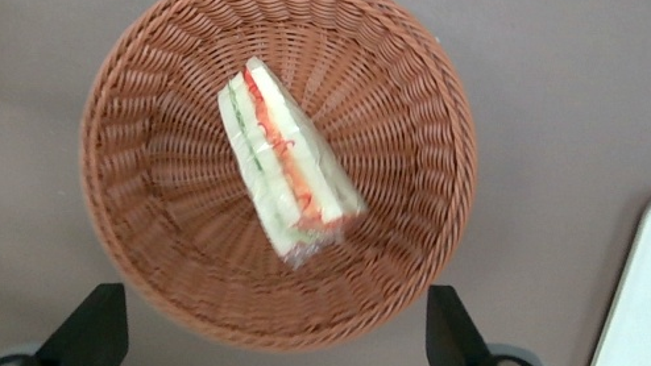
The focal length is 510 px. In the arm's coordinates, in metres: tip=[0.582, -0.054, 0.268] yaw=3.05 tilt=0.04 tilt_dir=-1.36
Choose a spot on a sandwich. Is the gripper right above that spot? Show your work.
Sandwich: at (285, 161)
Spot straight below the gripper: (300, 183)
Offset right in the image ≈ -0.011 m
Offset up in the image ≈ 0.011 m
Image right, in the arm's axes = (cos(yaw), sin(yaw)) = (cos(3.05), sin(3.05)) = (-0.996, 0.091)
Image up, in the arm's axes = (-sin(yaw), cos(yaw)) = (-0.091, -0.996)
Move = offset right × image right + offset up × image up = -0.011 × (-0.996, 0.091) + 0.011 × (-0.091, -0.996) = (0.010, -0.012) m
New position = tip + move = (0.582, -0.054) + (0.010, -0.012) = (0.592, -0.066) m
Distance to move = √(0.010² + (-0.012)²) = 0.016 m
Lined up (within 0.02 m)? 0.016 < 0.02, so yes
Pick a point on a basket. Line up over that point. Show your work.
Basket: at (157, 202)
Spot straight below the gripper: (300, 183)
Offset right in the image ≈ -0.124 m
Offset up in the image ≈ -0.039 m
Image right, in the arm's axes = (cos(yaw), sin(yaw)) = (cos(3.05), sin(3.05)) = (-0.996, 0.091)
Image up, in the arm's axes = (-sin(yaw), cos(yaw)) = (-0.091, -0.996)
Move = offset right × image right + offset up × image up = -0.124 × (-0.996, 0.091) + (-0.039) × (-0.091, -0.996) = (0.127, 0.028) m
New position = tip + move = (0.582, -0.054) + (0.127, 0.028) = (0.709, -0.026) m
Distance to move = √(0.127² + 0.028²) = 0.130 m
Lined up to begin with (within 0.02 m)? 0.130 ≥ 0.02, so no
